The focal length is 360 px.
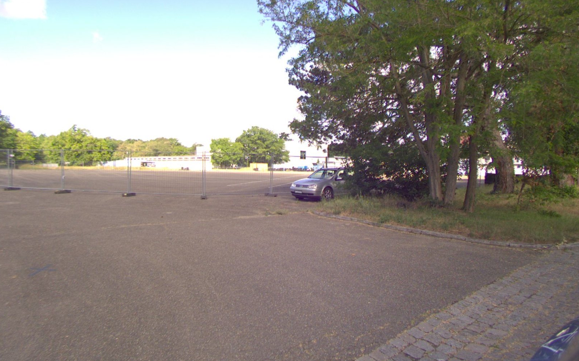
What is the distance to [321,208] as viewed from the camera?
40.1 feet

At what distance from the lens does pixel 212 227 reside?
27.6ft

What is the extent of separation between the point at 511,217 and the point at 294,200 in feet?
25.1

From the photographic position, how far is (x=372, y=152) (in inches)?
491

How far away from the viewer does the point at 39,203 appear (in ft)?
39.9

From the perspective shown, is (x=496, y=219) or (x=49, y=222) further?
(x=496, y=219)

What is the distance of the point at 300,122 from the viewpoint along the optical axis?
12744 millimetres

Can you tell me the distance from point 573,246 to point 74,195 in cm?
1685

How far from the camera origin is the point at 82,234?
7.19 meters

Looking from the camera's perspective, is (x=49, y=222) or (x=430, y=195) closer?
(x=49, y=222)

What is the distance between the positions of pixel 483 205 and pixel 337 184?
5.43 m

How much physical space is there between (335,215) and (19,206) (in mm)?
10222

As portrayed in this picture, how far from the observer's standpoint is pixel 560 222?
9381 mm

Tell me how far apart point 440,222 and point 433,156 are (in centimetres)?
304

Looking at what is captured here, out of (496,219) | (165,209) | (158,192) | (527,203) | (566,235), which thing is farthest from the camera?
(158,192)

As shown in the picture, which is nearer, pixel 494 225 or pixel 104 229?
pixel 104 229

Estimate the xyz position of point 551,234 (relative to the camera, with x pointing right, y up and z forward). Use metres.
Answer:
(5.69, -1.13, 8.27)

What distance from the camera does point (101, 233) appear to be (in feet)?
24.2

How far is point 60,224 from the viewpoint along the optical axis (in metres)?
8.27

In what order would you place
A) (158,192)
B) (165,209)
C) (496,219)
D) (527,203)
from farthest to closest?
(158,192) → (527,203) → (165,209) → (496,219)

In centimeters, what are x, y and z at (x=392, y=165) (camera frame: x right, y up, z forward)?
(369, 51, 1322)

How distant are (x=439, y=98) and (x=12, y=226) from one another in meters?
11.1

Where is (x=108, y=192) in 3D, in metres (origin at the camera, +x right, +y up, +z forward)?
(-8.73, -0.56, 16.72)
